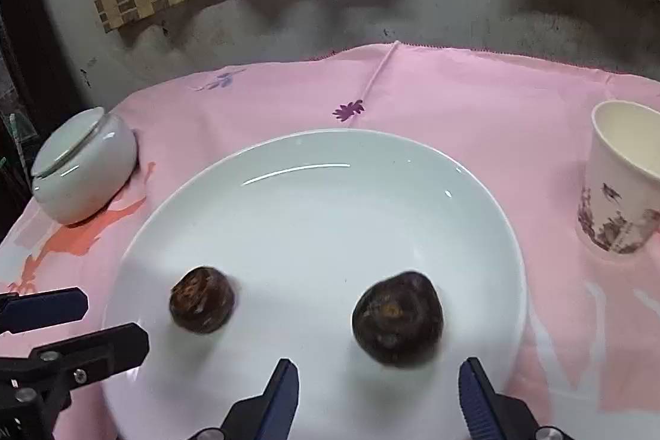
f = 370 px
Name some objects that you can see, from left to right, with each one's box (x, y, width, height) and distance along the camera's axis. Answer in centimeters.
dark brown water chestnut: [169, 266, 66, 68]; 19.2 cm
dark brown water chestnut: [352, 271, 91, 96]; 17.0 cm

